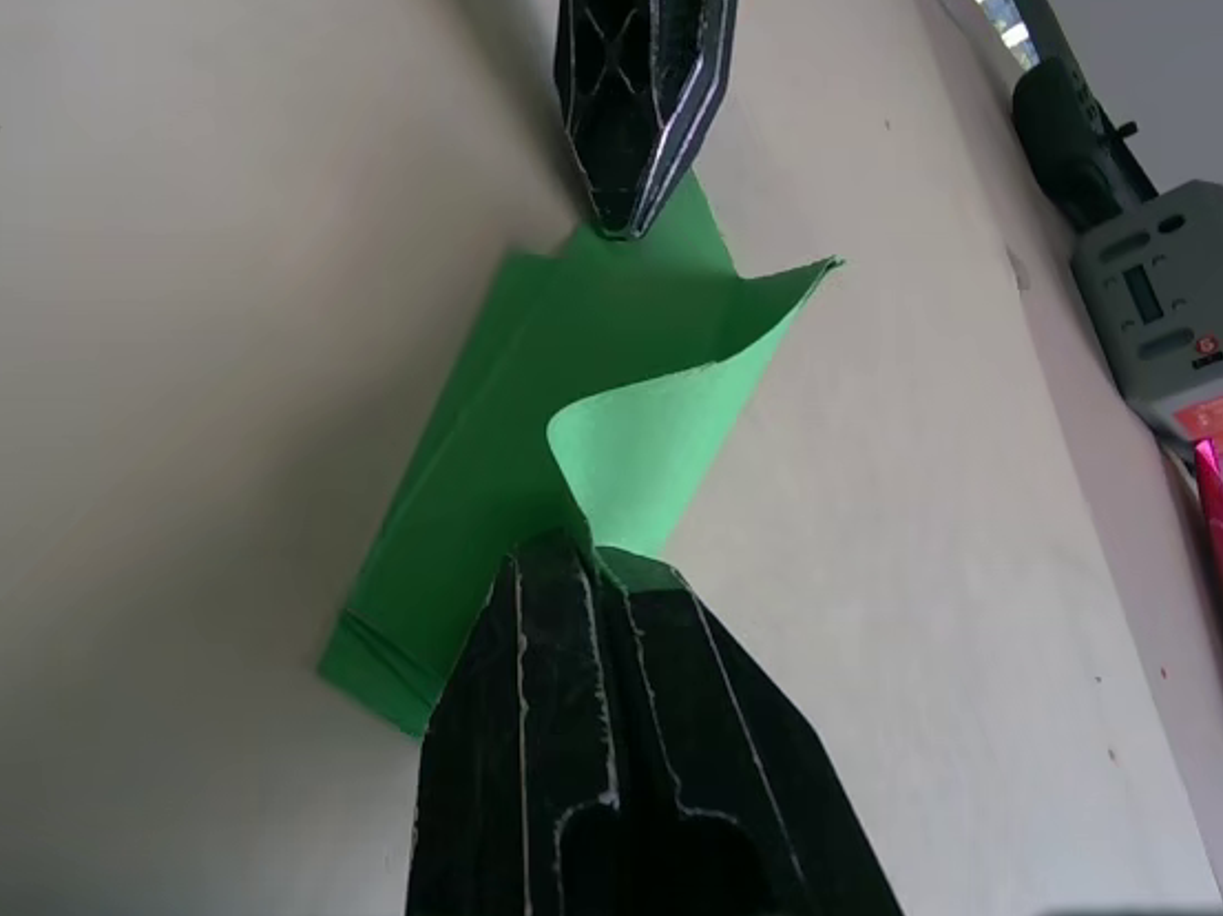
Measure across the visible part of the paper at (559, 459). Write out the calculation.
True size ≈ 3.8 cm
Edges: (446, 390), (672, 528)
Size in the image = √((672 − 446)² + (528 − 390)²) = 265 px
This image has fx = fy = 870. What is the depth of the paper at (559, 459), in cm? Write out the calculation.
Distance = focal length × true size ÷ size in the image = 870 × 3.8 ÷ 265 = 12.5 cm
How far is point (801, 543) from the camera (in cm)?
15.9
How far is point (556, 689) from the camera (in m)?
0.067
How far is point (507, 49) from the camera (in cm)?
15.5
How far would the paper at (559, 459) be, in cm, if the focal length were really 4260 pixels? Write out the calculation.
Distance = focal length × true size ÷ size in the image = 4260 × 3.8 ÷ 265 = 61.1 cm
